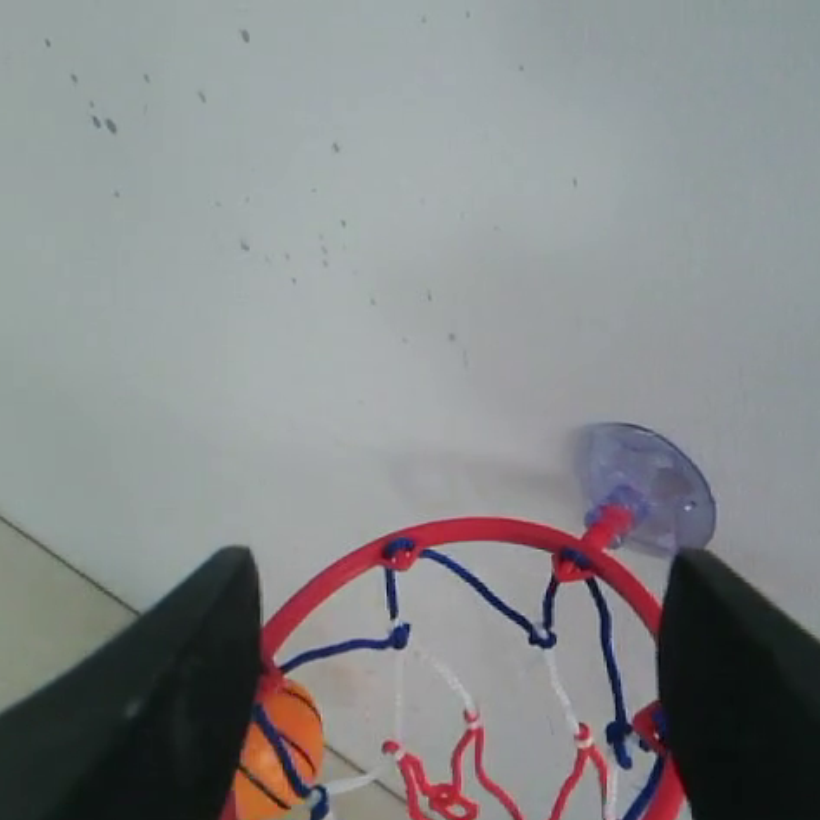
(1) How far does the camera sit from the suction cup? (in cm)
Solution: Estimated at 22.7 cm.
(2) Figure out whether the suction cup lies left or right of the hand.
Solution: Easy: right.
